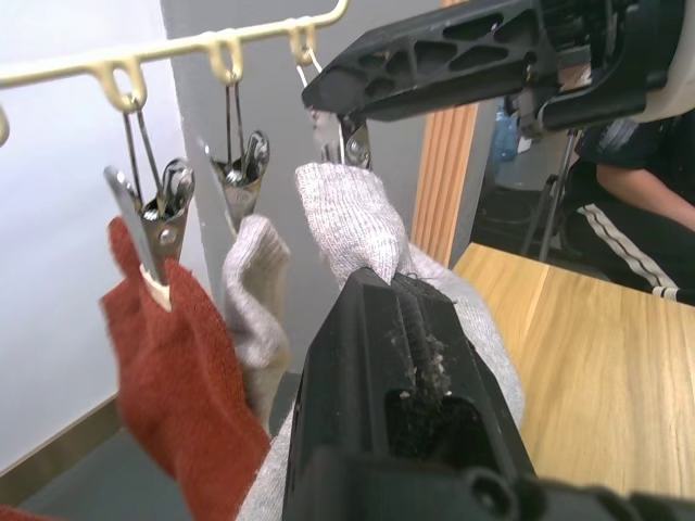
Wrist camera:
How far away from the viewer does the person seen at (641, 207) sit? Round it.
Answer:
89 cm
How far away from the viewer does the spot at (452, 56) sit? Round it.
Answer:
12 cm
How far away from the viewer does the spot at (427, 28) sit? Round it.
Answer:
12 cm
